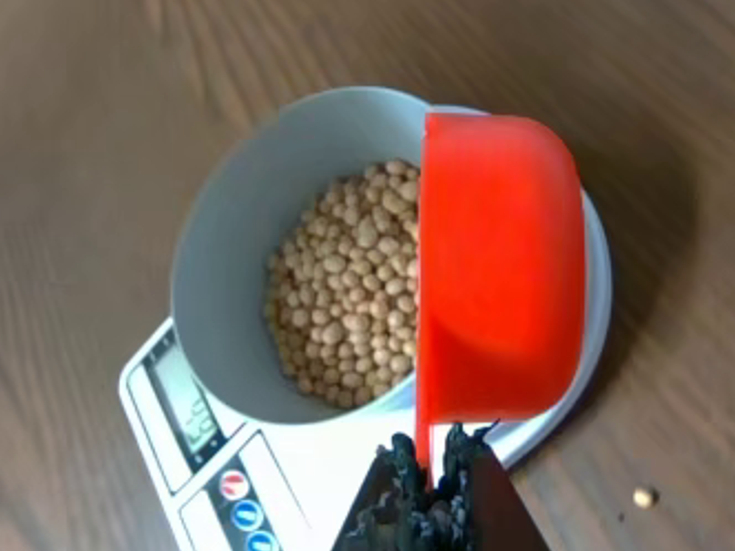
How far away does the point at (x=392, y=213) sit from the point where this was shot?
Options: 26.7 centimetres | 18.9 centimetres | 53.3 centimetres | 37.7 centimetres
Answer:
26.7 centimetres
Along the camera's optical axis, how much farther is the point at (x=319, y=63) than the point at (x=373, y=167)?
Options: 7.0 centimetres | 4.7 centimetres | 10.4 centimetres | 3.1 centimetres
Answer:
10.4 centimetres
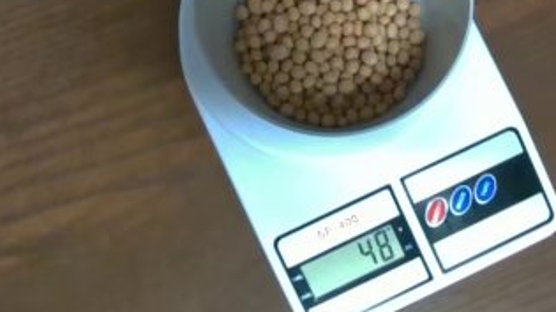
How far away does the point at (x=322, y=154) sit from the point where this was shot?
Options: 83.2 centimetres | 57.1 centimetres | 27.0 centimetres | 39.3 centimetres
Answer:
27.0 centimetres
